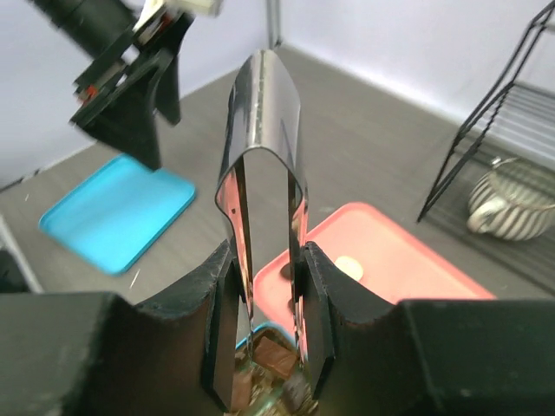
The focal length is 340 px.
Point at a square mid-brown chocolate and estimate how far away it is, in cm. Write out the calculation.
Position in the image: (276, 359)
Endpoints: (268, 369), (281, 347)
Apparent span = √((281 - 268)² + (369 - 347)²) = 26 px
Actual span ≈ 2.6 cm
Distance from the camera = focal length · actual span / apparent span = 340 · 2.6 / 26 = 34.0 cm
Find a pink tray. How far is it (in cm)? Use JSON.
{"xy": [403, 269], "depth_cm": 44.9}
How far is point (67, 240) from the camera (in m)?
0.505
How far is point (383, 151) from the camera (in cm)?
59.7
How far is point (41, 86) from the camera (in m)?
0.596
